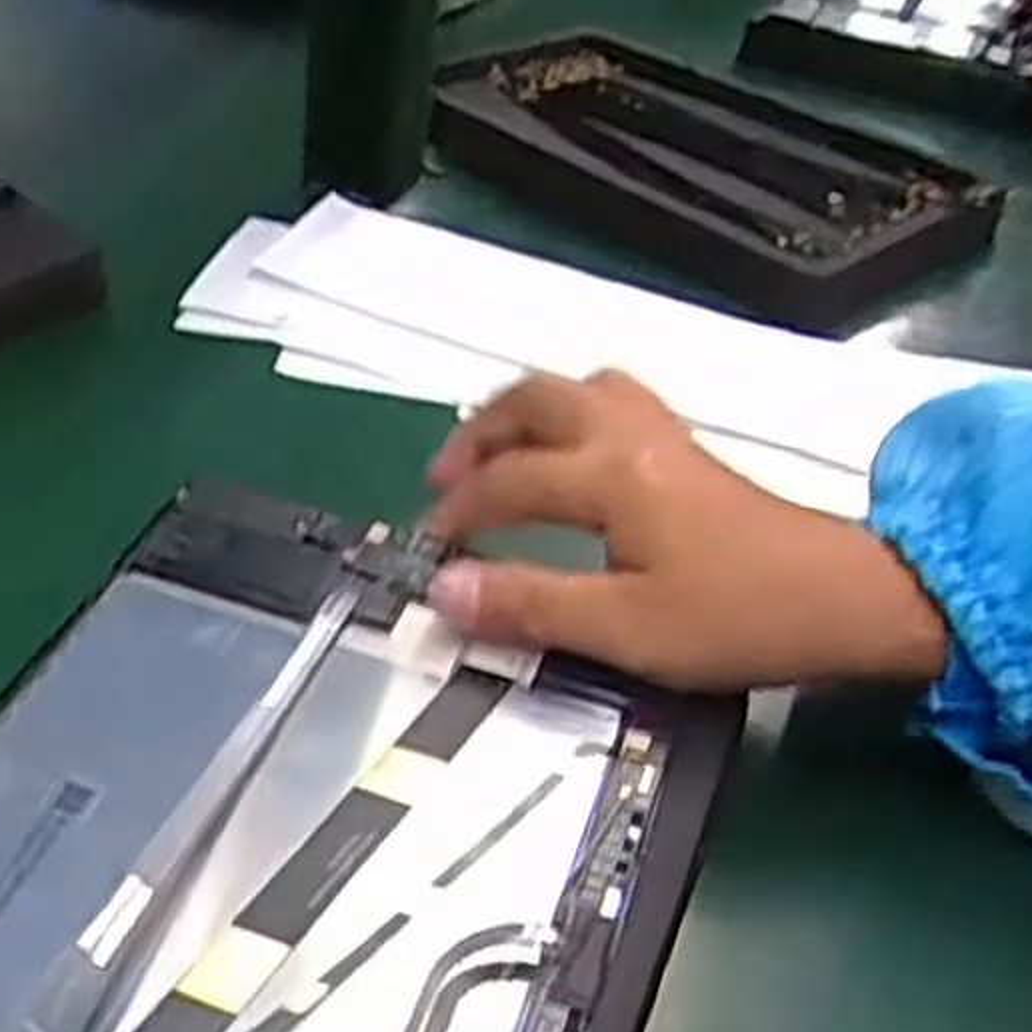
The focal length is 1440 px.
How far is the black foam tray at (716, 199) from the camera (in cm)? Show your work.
Edges: (438, 70), (964, 264)
Real size ≈ 25.2 cm
Size in pixels = √((964 - 438)² + (264 - 70)²) = 561 px
Depth = focal length · real size / size in pixels = 1440 · 25.2 / 561 = 64.7 cm
